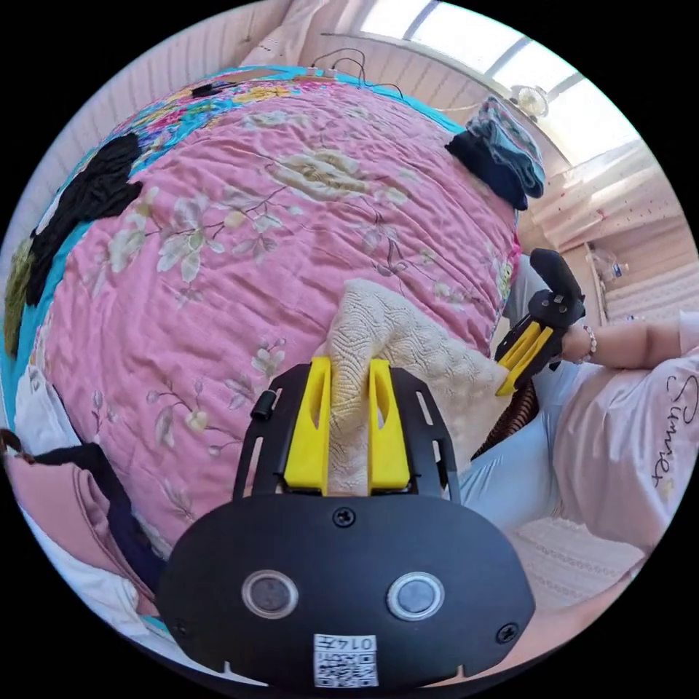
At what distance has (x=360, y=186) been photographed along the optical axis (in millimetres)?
257

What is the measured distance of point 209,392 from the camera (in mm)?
170

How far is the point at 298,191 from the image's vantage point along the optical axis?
0.235 meters

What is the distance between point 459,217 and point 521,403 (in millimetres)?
429

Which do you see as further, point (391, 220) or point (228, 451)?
point (391, 220)

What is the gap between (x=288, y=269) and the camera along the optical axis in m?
0.218

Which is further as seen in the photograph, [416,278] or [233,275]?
[416,278]

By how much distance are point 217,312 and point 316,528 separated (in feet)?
0.719

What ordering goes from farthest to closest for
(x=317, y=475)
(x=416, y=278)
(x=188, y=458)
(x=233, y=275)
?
(x=416, y=278), (x=233, y=275), (x=188, y=458), (x=317, y=475)

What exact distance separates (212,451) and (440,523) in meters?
0.207

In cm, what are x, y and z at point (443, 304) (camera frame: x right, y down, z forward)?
(12.5, -6.9, 26.2)

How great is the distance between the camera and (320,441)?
72 millimetres

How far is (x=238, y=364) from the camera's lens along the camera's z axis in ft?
0.608

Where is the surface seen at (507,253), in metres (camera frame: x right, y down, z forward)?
(0.351, -0.231, 0.349)

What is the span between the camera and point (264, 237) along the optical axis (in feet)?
0.707

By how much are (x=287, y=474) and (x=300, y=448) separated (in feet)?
0.037

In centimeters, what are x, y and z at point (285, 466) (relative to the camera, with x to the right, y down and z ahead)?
(-2.3, 3.8, 6.2)

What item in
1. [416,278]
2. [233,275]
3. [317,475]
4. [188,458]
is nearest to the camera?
[317,475]

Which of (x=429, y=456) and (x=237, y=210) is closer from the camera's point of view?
(x=429, y=456)

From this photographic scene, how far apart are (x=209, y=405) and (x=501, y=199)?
0.768 metres

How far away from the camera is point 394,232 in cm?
25.8

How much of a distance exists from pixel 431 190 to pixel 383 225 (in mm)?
160

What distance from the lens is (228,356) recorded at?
0.184m
